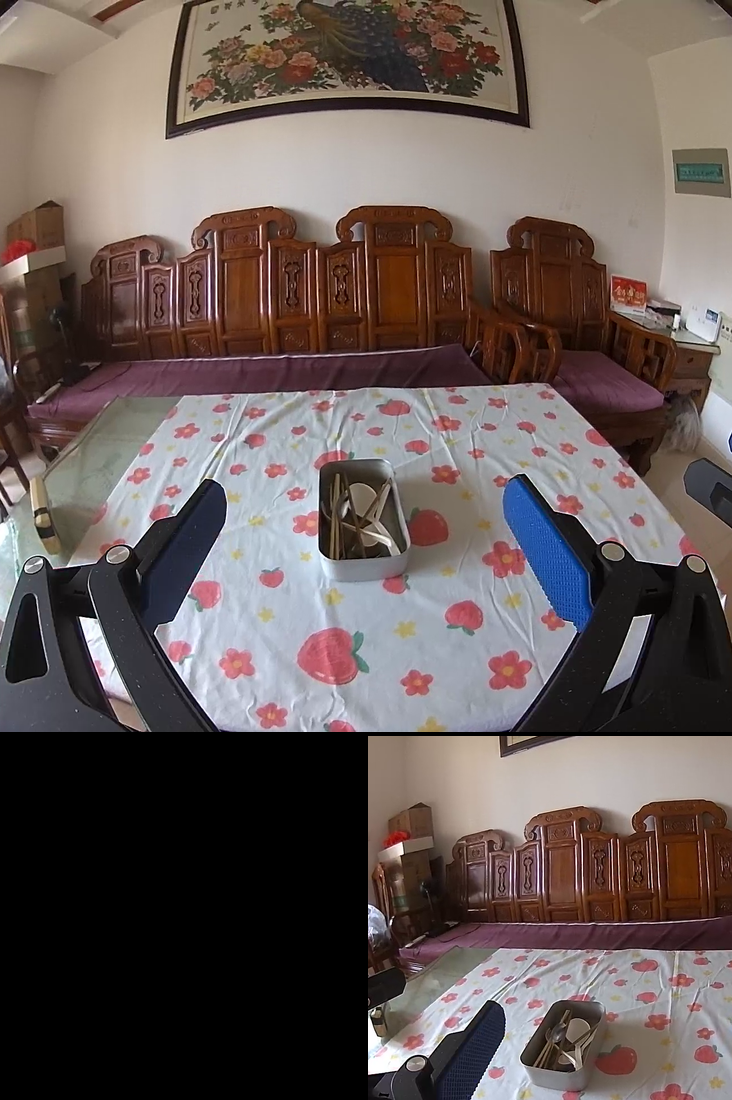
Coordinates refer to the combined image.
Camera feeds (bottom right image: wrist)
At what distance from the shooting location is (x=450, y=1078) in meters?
0.079

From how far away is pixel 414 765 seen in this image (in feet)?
7.241

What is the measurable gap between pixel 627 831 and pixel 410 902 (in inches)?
64.45

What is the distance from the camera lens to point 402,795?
231.8 cm

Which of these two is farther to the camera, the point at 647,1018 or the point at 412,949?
the point at 412,949

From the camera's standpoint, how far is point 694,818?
1296 mm

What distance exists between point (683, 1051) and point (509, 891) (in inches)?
63.80

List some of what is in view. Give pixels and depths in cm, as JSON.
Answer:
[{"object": "metal spoon", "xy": [557, 1035], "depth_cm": 55.3}]

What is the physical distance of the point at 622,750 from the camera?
4.605 ft

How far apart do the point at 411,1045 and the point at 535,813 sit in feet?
5.073

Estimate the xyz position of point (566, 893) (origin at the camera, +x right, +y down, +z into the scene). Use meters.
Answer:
(0.098, -0.146, 1.706)

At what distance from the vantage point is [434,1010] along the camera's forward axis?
30.38 inches

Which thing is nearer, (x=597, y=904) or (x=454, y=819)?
(x=597, y=904)

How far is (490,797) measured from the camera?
190.7 centimetres

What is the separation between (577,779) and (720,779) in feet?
2.747

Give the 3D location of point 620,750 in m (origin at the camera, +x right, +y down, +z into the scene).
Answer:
(0.351, -0.976, 1.410)

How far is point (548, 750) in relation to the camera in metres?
1.608

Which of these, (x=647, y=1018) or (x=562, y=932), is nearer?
(x=647, y=1018)
